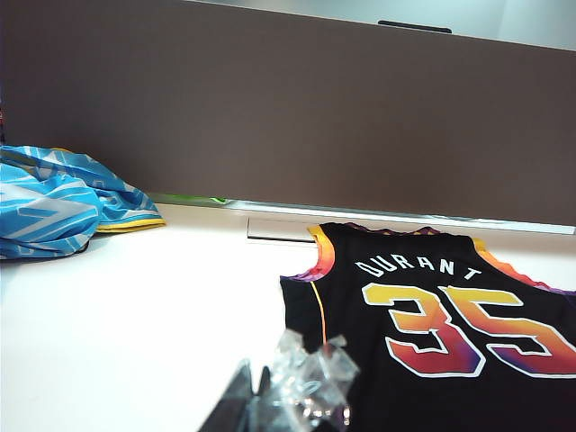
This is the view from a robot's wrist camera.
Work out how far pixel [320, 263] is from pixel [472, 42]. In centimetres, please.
44.9 cm

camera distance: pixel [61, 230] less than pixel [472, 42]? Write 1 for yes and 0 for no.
1

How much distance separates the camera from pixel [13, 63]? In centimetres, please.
64.9 cm

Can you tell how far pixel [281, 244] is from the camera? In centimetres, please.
64.9 cm

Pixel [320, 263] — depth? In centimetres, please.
59.6 cm

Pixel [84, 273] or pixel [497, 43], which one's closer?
Pixel [84, 273]

